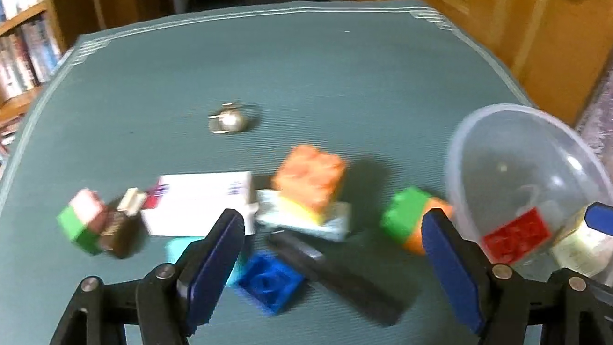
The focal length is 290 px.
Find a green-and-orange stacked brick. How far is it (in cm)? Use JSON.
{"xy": [410, 217], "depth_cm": 18.8}
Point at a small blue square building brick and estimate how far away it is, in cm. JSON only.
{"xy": [267, 285], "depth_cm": 15.9}
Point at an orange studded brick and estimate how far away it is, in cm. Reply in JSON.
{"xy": [310, 178], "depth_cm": 16.4}
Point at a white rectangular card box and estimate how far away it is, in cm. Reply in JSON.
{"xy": [200, 201], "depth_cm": 17.6}
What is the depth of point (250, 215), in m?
0.179
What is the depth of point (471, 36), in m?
0.483
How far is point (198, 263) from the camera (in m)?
0.073
